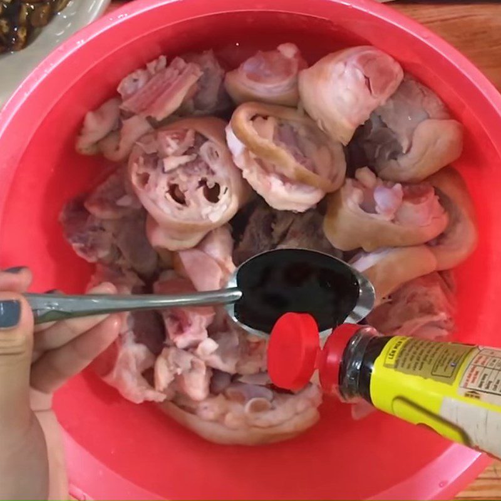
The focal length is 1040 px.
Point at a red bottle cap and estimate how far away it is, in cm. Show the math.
Pixel: (305, 352)
Endpoints: (267, 356), (345, 347)
Span in pixels = √((345 − 267)² + (356 − 347)²) = 79 px
Actual span ≈ 3.6 cm
Depth = focal length × actual span / span in pixels = 1040 × 3.6 / 79 = 47.4 cm
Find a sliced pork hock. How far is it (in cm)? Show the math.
Pixel: (248, 414)
Endpoints: (170, 416), (317, 412)
Span in pixels = √((317 − 170)² + (416 − 412)²) = 147 px
Actual span ≈ 8.2 cm
Depth = focal length × actual span / span in pixels = 1040 × 8.2 / 147 = 58.0 cm
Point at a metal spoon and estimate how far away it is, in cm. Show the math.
Pixel: (228, 294)
Endpoints: (32, 307), (371, 284)
Span in pixels = √((371 − 32)² + (307 − 284)²) = 340 px
Actual span ≈ 17.6 cm
Depth = focal length × actual span / span in pixels = 1040 × 17.6 / 340 = 53.8 cm
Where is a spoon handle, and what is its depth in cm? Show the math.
Pixel: (120, 302)
Endpoints: (32, 308), (240, 295)
Span in pixels = √((240 − 32)² + (308 − 295)²) = 208 px
Actual span ≈ 9.6 cm
Depth = focal length × actual span / span in pixels = 1040 × 9.6 / 208 = 48.0 cm
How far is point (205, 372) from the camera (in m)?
0.573
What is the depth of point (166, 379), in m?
0.567
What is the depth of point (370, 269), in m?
0.549
